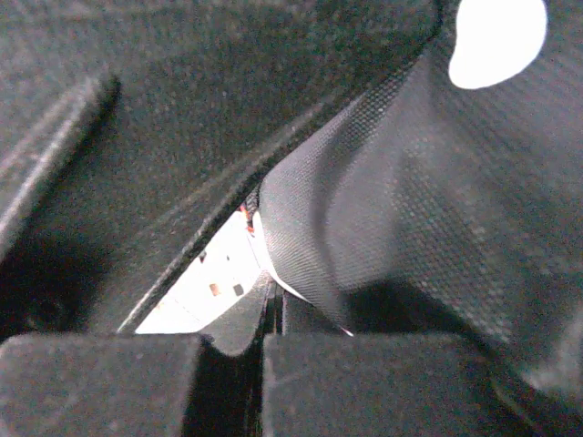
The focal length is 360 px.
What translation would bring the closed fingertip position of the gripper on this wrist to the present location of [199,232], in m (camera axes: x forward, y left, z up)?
(-0.091, 0.009, 0.018)

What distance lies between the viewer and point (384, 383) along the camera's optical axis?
0.101 ft

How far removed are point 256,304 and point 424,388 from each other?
68 mm

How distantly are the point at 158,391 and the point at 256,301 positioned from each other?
67mm

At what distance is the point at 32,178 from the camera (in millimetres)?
43

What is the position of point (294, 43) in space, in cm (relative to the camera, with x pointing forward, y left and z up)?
(4.2, 0.0, 2.1)

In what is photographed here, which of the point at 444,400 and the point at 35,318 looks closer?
the point at 444,400

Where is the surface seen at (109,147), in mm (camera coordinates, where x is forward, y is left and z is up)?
(45, 24, 9)

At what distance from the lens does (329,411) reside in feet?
0.097

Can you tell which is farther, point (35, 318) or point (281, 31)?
point (35, 318)

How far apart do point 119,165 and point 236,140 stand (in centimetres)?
1.6

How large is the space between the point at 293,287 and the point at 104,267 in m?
0.058

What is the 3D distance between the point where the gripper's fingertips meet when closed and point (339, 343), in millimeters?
117

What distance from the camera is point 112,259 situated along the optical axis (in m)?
0.061

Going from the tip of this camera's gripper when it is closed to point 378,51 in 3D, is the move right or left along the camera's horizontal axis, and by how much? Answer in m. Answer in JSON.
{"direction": "right", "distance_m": 0.017}

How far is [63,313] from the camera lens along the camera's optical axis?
2.52 inches

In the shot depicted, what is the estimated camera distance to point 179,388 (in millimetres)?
33

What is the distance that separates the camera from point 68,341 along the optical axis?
33mm

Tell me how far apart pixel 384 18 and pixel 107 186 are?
4.2 cm

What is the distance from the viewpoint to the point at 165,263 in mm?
60

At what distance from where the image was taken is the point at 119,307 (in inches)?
2.55

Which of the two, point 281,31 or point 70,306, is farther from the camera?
point 70,306

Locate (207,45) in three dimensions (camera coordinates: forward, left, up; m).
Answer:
(0.040, 0.010, 0.020)
